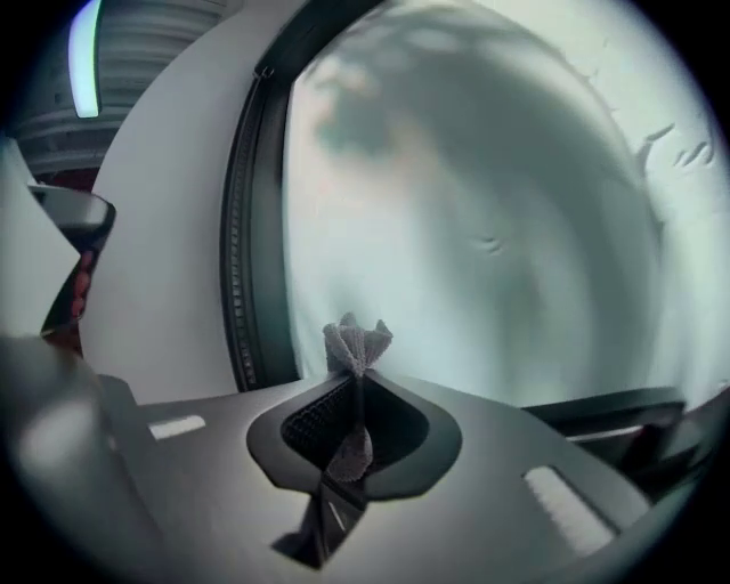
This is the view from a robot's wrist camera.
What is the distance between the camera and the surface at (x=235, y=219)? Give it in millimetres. 228
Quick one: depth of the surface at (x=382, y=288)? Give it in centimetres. 17.3
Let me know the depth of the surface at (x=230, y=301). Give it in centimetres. 24.9
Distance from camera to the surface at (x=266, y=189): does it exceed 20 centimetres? yes
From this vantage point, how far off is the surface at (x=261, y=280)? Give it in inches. 10.6
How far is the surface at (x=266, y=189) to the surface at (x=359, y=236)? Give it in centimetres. 23.9
